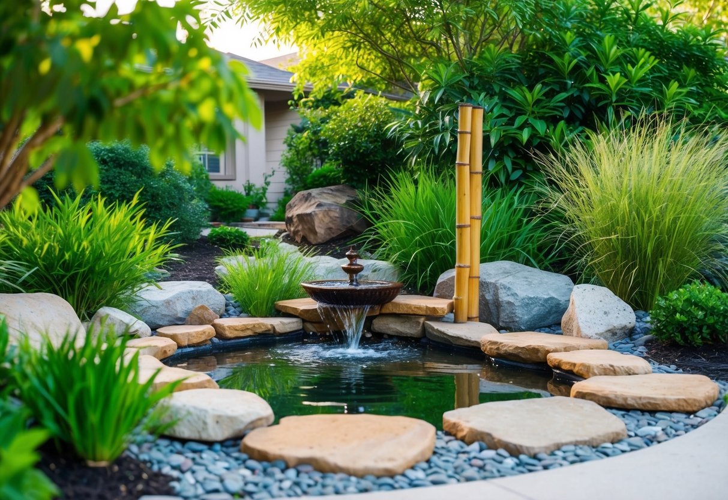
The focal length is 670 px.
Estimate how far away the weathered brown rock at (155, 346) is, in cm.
465.2
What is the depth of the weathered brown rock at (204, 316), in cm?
562.5
